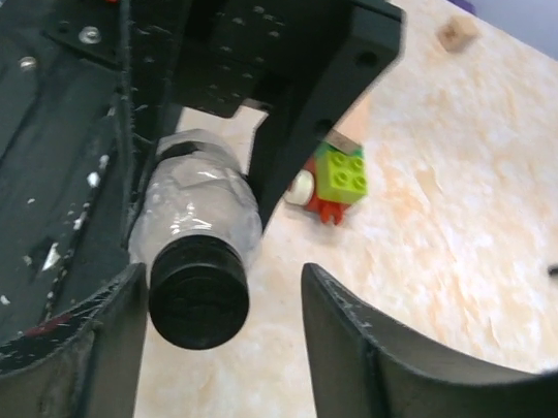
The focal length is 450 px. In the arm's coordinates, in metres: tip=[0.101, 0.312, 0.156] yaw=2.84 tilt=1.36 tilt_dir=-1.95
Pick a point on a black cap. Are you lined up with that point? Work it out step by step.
Black cap: at (199, 293)
Spot straight below the gripper: (226, 276)
Error right in the image ≈ -0.013 m
Error up in the image ≈ -0.011 m
Image right, in the arm's axes = (cos(yaw), sin(yaw)) = (cos(2.84), sin(2.84)) = (-0.955, 0.297)
Image up, in the arm's axes = (-sin(yaw), cos(yaw)) = (-0.297, -0.955)
Move = error right × image right + error up × image up = -0.013 × (-0.955, 0.297) + (-0.011) × (-0.297, -0.955) = (0.016, 0.007) m
Goal = tip + move = (0.101, 0.312) + (0.016, 0.007) = (0.117, 0.319) m
Length of the move = √(0.016² + 0.007²) = 0.017 m
Lined up (within 0.02 m)? 0.017 < 0.02, so yes
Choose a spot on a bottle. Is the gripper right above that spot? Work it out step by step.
Bottle: at (196, 234)
Spot straight below the gripper: (226, 276)
Error right in the image ≈ -0.013 m
Error up in the image ≈ 0.012 m
Image right, in the arm's axes = (cos(yaw), sin(yaw)) = (cos(2.84), sin(2.84)) = (-0.955, 0.297)
Image up, in the arm's axes = (-sin(yaw), cos(yaw)) = (-0.297, -0.955)
Move = error right × image right + error up × image up = -0.013 × (-0.955, 0.297) + 0.012 × (-0.297, -0.955) = (0.009, -0.015) m
Goal = tip + move = (0.101, 0.312) + (0.009, -0.015) = (0.110, 0.297) m
Length of the move = √(0.009² + (-0.015)²) = 0.017 m
Lined up (within 0.02 m)? 0.017 < 0.02, so yes
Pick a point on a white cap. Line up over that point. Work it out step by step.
White cap: at (303, 191)
Spot straight below the gripper: (226, 276)
Error right in the image ≈ 0.110 m
Error up in the image ≈ 0.125 m
Image right, in the arm's axes = (cos(yaw), sin(yaw)) = (cos(2.84), sin(2.84)) = (-0.955, 0.297)
Image up, in the arm's axes = (-sin(yaw), cos(yaw)) = (-0.297, -0.955)
Move = error right × image right + error up × image up = 0.110 × (-0.955, 0.297) + 0.125 × (-0.297, -0.955) = (-0.142, -0.087) m
Goal = tip + move = (0.101, 0.312) + (-0.142, -0.087) = (-0.041, 0.225) m
Length of the move = √((-0.142)² + (-0.087)²) = 0.167 m
Lined up before the move (within 0.02 m)? 0.167 ≥ 0.02, so no
